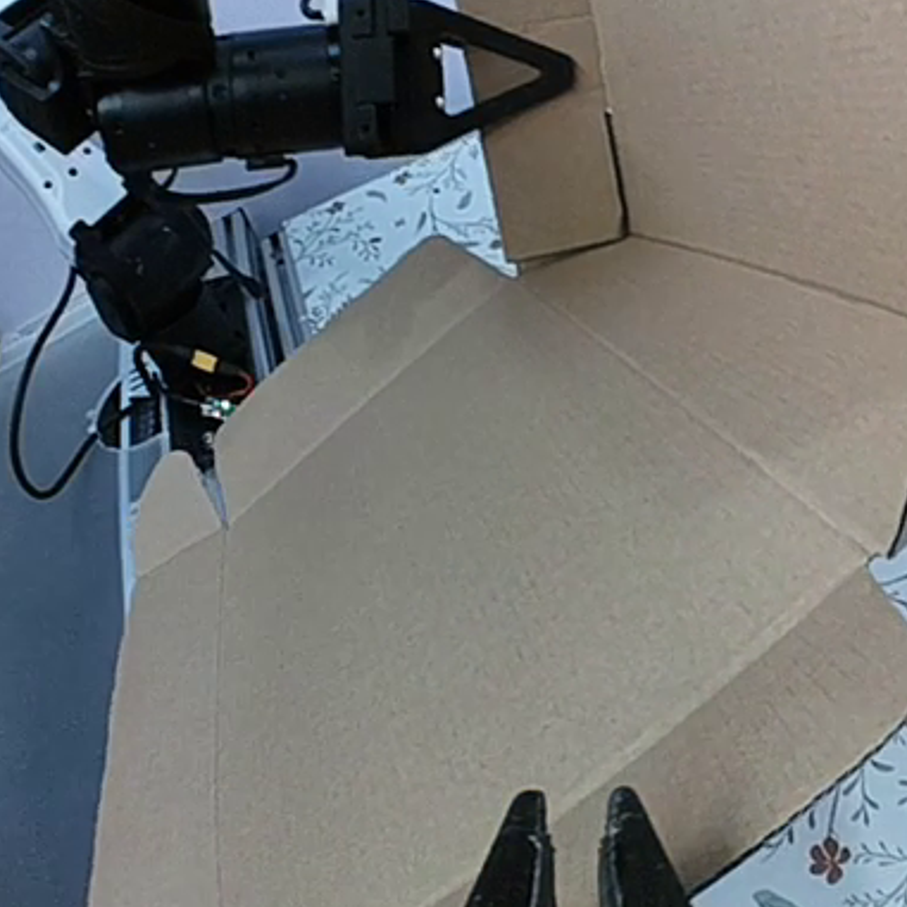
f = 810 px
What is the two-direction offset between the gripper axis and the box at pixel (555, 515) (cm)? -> left 0.2cm / down 3.0cm
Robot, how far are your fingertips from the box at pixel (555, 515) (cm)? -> approximately 12.3cm
